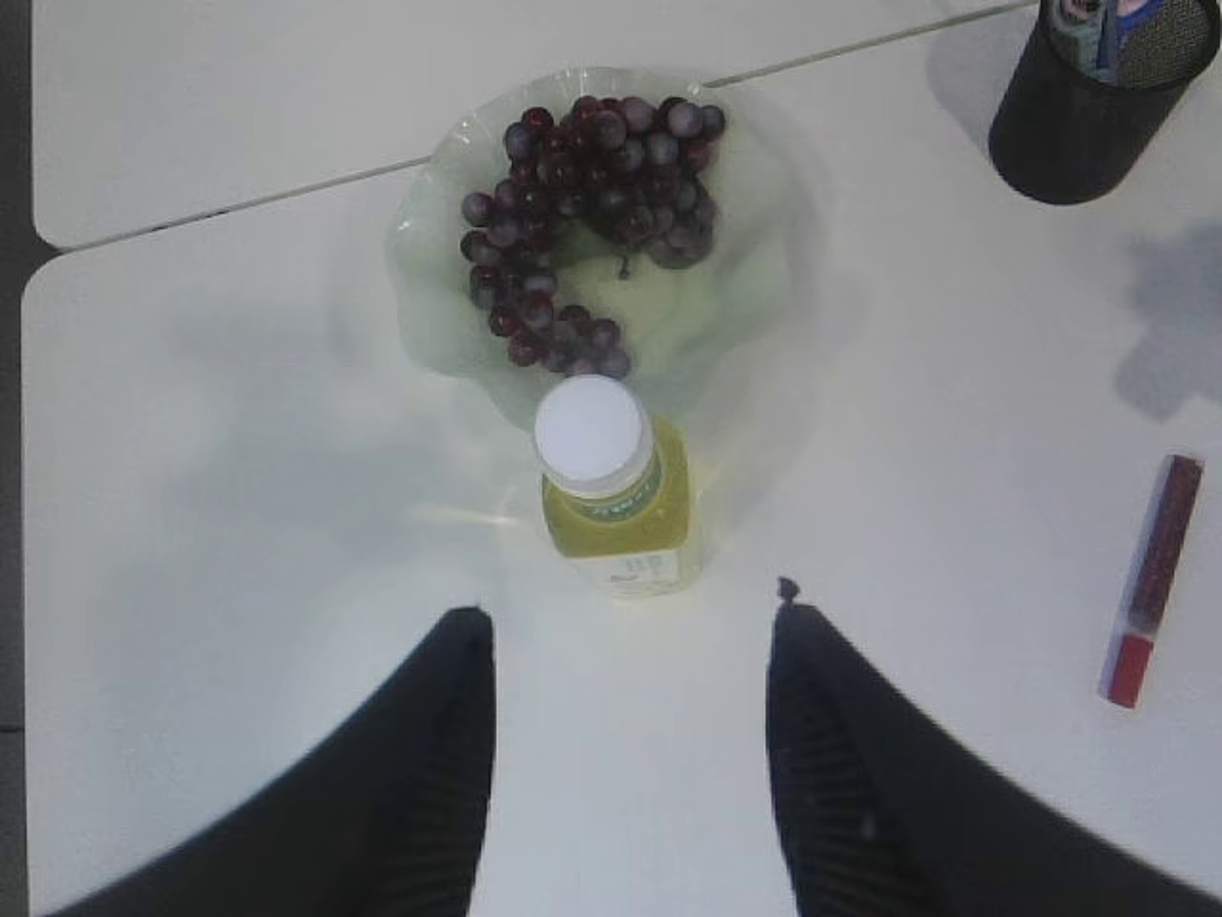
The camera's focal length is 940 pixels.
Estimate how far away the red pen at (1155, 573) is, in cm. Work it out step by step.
Actual size ≈ 13.1 cm
Edge pixels: (1120, 703), (1188, 458)
Apparent size = √((1188 - 1120)² + (703 - 458)²) = 254 px
Distance from the camera = focal length · actual size / apparent size = 940 · 13.1 / 254 = 48.5 cm
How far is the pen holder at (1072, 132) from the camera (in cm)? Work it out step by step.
Actual size ≈ 7.5 cm
Edge pixels: (1022, 59), (1166, 116)
Apparent size = √((1166 - 1022)² + (116 - 59)²) = 155 px
Distance from the camera = focal length · actual size / apparent size = 940 · 7.5 / 155 = 45.5 cm
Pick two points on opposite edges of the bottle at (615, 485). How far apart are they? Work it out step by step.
Actual size ≈ 6.0 cm
Edge pixels: (543, 496), (689, 475)
Apparent size = √((689 - 543)² + (496 - 475)²) = 148 px
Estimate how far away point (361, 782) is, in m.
0.079
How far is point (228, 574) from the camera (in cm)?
54.0
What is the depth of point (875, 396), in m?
0.522
